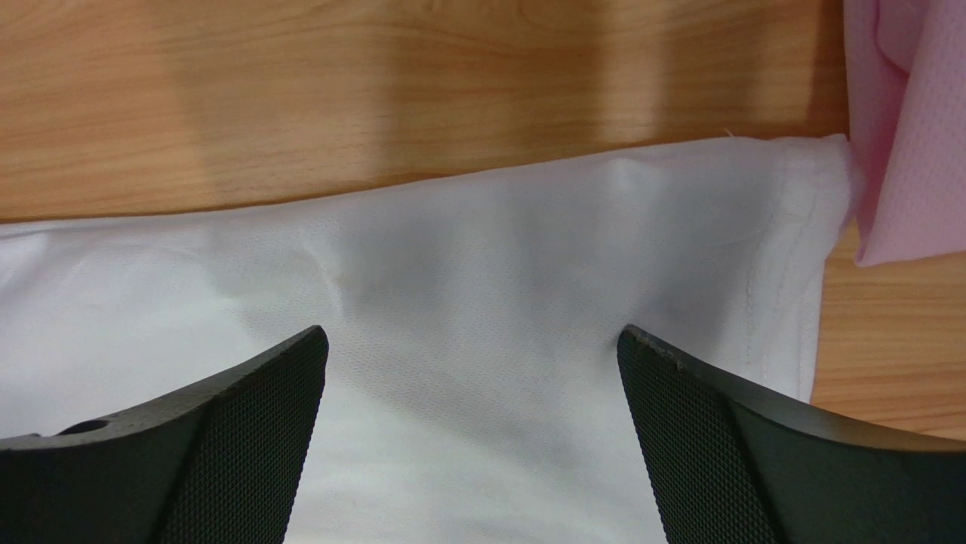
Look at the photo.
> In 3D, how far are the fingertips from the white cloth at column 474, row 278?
0.015 m
